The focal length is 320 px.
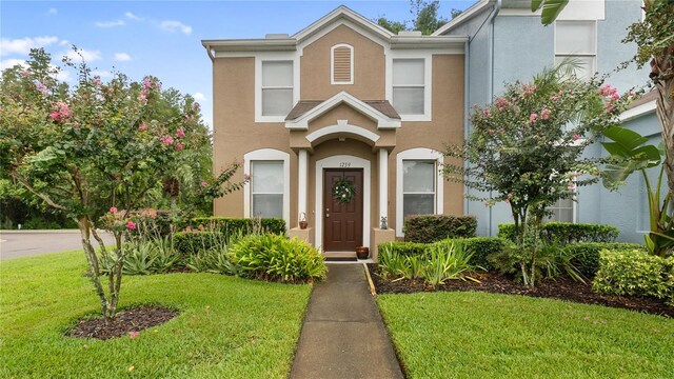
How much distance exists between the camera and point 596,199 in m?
8.52

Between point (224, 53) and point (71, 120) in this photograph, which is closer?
point (71, 120)

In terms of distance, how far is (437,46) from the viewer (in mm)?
9672

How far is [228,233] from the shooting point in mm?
8586

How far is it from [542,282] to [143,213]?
728cm

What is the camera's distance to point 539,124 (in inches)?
221

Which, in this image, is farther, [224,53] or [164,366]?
[224,53]

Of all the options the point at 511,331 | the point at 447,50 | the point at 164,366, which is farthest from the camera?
the point at 447,50

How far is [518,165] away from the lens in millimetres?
5875

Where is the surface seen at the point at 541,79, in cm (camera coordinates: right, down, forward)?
(429, -231, 675)

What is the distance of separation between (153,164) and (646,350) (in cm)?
615

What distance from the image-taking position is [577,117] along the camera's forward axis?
6.54m

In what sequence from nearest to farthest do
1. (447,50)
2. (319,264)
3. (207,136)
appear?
(207,136), (319,264), (447,50)

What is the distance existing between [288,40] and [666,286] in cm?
999

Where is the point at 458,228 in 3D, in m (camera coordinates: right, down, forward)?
(3.15, 1.02, 8.34)

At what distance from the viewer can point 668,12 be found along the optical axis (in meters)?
4.21

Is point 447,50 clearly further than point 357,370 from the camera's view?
Yes

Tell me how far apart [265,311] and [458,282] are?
375cm

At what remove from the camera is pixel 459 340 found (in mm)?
3768

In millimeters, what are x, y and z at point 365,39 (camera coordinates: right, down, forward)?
(877, -4547, 9750)

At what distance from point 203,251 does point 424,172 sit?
6529 mm

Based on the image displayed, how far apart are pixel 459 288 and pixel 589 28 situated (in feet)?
26.9

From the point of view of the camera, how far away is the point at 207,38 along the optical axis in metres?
9.55
